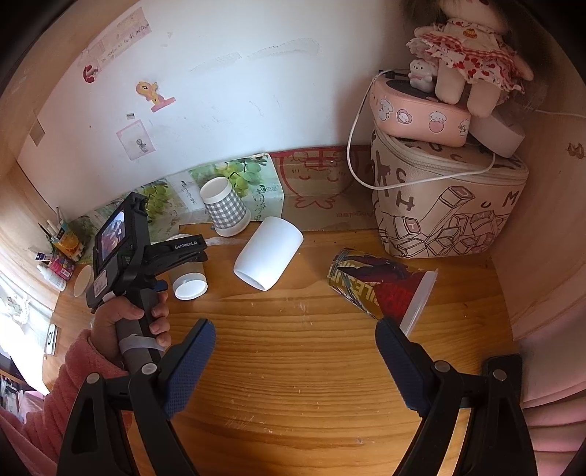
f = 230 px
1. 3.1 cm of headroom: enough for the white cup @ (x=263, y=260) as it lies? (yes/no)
No.
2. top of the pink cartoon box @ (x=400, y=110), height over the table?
Approximately 21.1 cm.
